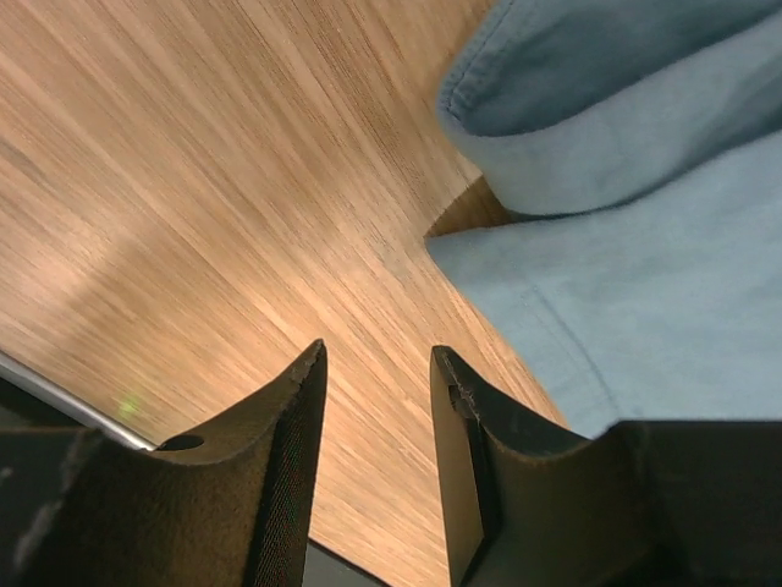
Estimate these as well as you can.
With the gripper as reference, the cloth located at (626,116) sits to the right.
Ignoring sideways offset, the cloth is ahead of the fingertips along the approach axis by 0.9 inches.
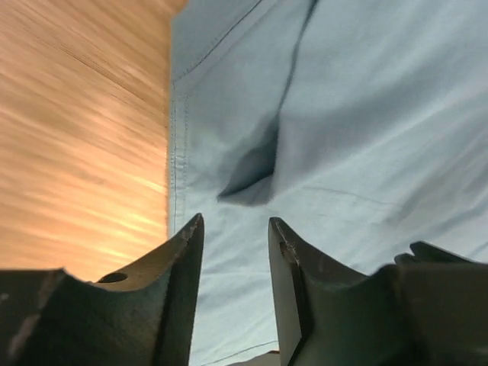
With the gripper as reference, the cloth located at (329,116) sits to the right.
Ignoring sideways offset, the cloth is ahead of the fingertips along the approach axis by 2.7 inches.
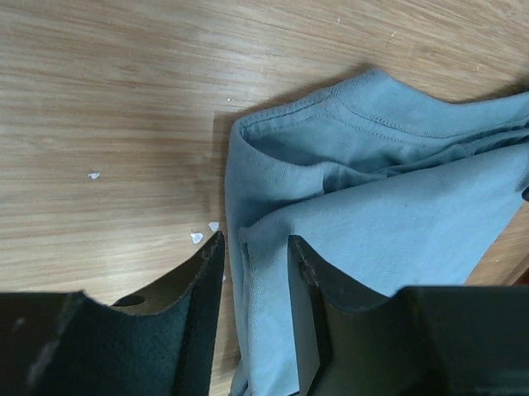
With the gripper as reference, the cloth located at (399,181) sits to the right.
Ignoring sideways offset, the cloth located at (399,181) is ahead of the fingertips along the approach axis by 1.5 inches.
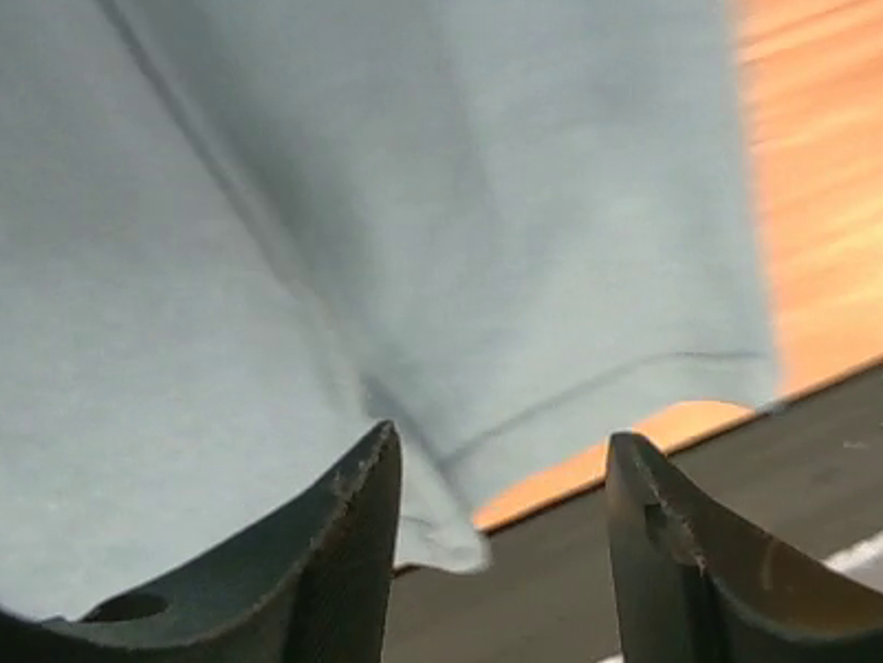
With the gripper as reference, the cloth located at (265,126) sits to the left.
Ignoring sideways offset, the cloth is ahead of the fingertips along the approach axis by 2.6 inches.
